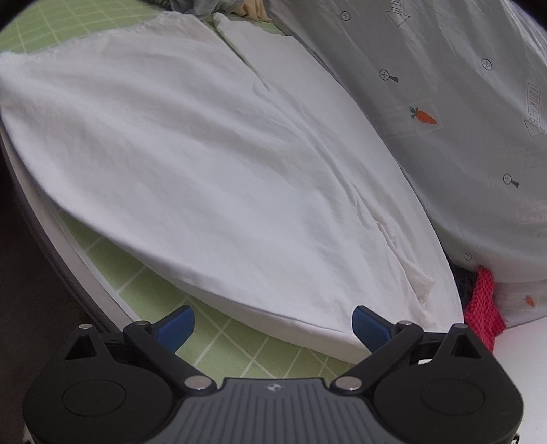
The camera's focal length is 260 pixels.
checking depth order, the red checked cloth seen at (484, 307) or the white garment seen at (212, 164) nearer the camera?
white garment
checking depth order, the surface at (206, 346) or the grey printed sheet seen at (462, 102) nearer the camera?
surface at (206, 346)
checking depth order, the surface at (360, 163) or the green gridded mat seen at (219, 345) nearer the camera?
green gridded mat seen at (219, 345)
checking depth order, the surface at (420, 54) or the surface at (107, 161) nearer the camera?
surface at (107, 161)
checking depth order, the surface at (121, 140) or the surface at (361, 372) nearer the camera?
surface at (361, 372)
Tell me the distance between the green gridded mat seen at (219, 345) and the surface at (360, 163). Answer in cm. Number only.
37.1
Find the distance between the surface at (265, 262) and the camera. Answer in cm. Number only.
22.4
